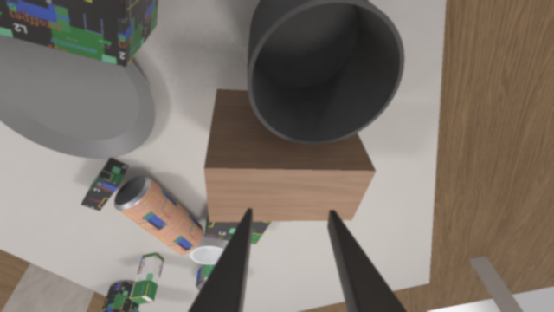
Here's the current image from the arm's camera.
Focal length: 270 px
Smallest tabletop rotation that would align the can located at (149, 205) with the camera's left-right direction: 69 degrees
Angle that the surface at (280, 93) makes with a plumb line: 2 degrees
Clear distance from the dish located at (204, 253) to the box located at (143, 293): 68 mm
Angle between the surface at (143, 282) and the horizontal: 90 degrees
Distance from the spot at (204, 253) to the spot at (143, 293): 111 mm
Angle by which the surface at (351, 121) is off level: 90 degrees
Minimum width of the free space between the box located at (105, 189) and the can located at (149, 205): 5 mm
